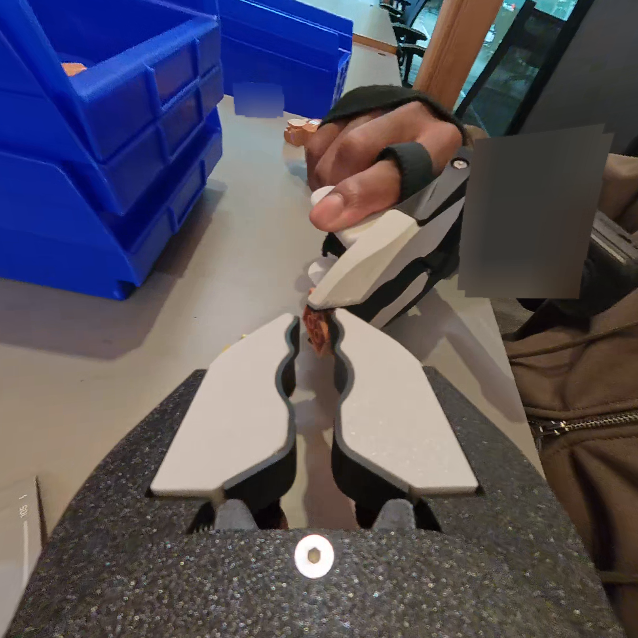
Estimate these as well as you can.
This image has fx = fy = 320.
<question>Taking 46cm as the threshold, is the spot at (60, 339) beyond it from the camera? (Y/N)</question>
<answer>N</answer>
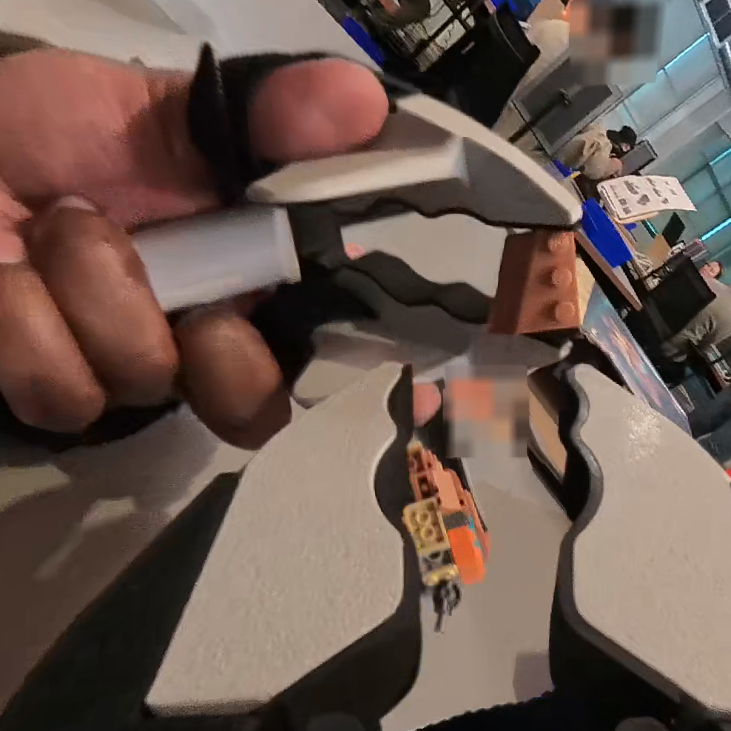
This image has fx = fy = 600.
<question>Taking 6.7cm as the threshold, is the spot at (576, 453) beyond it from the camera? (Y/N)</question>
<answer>Y</answer>
